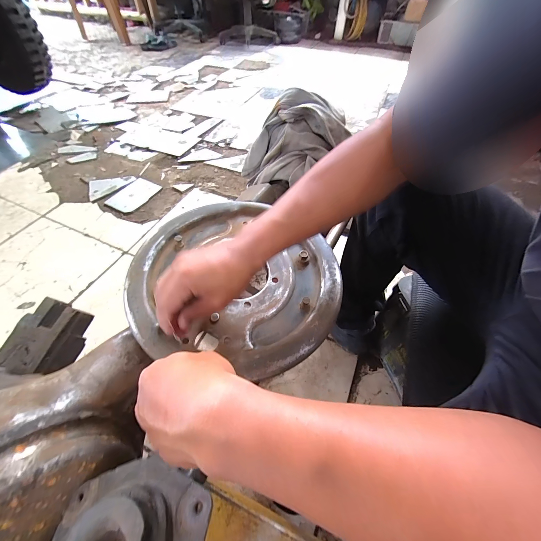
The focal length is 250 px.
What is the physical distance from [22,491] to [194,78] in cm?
208.1

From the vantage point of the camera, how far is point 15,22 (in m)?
1.02

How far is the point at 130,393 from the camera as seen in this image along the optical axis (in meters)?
0.30

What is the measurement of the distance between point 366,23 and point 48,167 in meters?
1.98

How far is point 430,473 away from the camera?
4.63 inches

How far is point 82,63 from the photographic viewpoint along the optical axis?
1747 mm

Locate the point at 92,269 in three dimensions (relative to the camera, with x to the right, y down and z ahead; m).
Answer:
(-0.555, -0.004, 0.782)

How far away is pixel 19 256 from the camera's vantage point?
785 millimetres

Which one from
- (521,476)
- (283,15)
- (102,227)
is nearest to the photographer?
(521,476)

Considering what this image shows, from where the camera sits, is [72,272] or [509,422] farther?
[72,272]

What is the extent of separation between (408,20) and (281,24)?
0.83 metres

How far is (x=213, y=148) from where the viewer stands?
1.23m

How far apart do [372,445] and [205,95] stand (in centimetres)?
186.2

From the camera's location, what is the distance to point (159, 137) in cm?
125.9

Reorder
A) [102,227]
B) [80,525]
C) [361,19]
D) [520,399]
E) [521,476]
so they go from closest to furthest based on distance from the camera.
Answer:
[521,476] → [80,525] → [520,399] → [102,227] → [361,19]

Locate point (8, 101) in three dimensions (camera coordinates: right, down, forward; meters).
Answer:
(-1.340, -0.864, 1.284)

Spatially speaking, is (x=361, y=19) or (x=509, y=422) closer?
(x=509, y=422)

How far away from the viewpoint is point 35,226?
0.86 m

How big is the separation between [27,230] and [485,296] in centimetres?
124.3

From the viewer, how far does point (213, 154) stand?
1.19m

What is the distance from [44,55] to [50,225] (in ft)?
2.94

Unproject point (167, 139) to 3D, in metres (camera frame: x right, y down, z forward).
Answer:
(-0.512, -0.653, 1.247)
